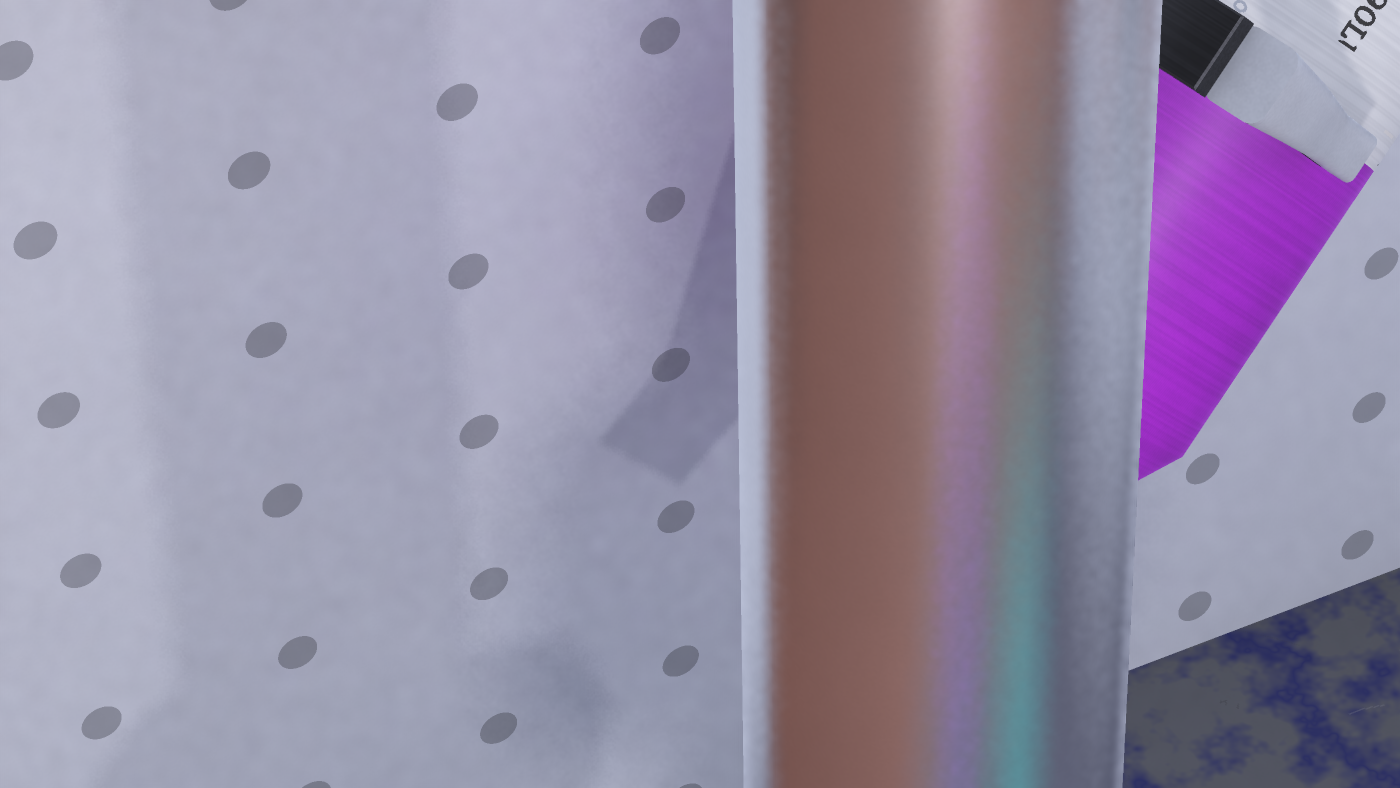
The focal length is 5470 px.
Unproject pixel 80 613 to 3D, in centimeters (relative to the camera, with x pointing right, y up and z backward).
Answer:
(-14.7, -5.2, -129.8)

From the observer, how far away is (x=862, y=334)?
0.863 metres

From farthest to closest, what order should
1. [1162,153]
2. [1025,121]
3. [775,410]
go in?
[1162,153]
[775,410]
[1025,121]

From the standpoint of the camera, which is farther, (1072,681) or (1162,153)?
(1162,153)

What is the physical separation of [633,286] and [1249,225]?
17.6 centimetres

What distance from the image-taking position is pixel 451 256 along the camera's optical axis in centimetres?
128.1

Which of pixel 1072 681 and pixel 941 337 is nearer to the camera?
pixel 941 337

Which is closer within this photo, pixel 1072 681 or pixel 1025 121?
pixel 1025 121

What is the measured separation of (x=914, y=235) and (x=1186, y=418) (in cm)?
38.5

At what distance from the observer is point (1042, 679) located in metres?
0.915

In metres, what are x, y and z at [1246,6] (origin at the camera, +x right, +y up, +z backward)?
(0.119, 0.085, -1.194)

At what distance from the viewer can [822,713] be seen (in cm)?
92.4

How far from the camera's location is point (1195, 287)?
3.950 ft

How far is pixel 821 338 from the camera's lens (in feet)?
2.850

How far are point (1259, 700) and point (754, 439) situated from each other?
23.84 inches

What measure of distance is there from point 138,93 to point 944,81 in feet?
1.358

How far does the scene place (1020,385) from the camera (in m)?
0.868

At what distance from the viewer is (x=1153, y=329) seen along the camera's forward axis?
3.949ft

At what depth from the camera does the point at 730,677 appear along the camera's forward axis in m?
1.421

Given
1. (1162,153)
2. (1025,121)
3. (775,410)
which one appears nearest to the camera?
(1025,121)

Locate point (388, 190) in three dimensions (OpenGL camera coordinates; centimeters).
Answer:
(-7.2, 4.7, -125.8)

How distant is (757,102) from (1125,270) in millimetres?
67

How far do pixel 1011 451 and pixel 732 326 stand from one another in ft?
1.524
